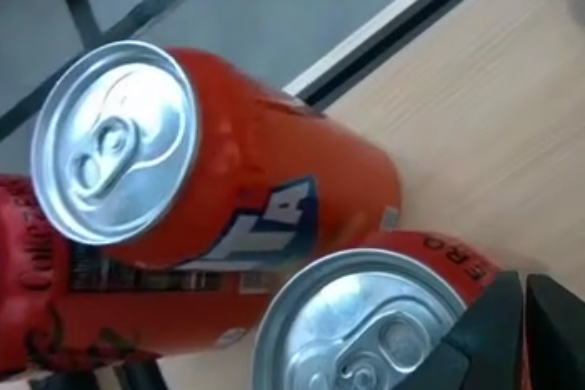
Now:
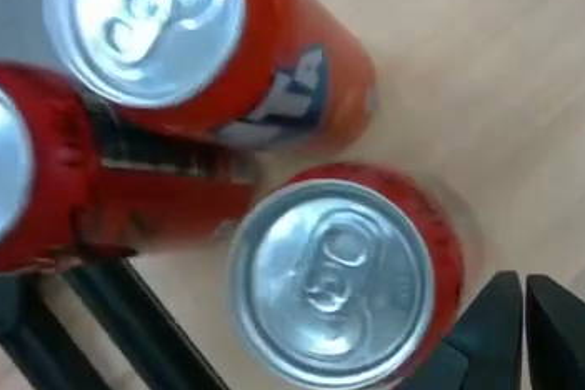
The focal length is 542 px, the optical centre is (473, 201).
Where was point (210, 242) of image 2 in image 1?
[217, 348]
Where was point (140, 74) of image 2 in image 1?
[103, 208]
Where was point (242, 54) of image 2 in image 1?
[191, 193]
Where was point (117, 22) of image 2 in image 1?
[88, 158]
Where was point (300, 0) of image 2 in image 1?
[287, 132]
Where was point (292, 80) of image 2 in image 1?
[260, 220]
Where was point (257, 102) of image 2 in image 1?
[218, 241]
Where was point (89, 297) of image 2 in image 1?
[123, 376]
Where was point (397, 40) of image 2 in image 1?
[433, 157]
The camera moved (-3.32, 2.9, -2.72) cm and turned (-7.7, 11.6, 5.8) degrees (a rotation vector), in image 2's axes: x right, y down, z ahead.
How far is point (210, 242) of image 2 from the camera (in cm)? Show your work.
Same point in image 1: (217, 348)
Lens distortion: small
With the camera's turn undone = (217, 348) rotated by (7.7, -11.6, -5.8) degrees = (93, 318)
Shift in x = 93 - 210 = -117 px
Pixels from centre = 93 - 473 = -380 px
Depth = (focal length * move right - pixels from centre * move ahead) / shift = (542 * (-3.32) - (-380) * (-2.72)) / (-117) = (-1799.44 - 1033.6) / (-117) = -2833.04 / (-117) = 24.2 cm
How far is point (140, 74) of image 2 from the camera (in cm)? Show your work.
Same point in image 1: (103, 208)
Lens distortion: small
With the camera's turn undone = (103, 208) rotated by (7.7, -11.6, -5.8) degrees = (-89, 180)
Shift in x = -89 - 140 = -229 px
Pixels from centre = -89 - 473 = -562 px
Depth = (focal length * move right - pixels from centre * move ahead) / shift = (542 * (-3.32) - (-562) * (-2.72)) / (-229) = (-1799.44 - 1528.64) / (-229) = -3328.08 / (-229) = 14.5 cm
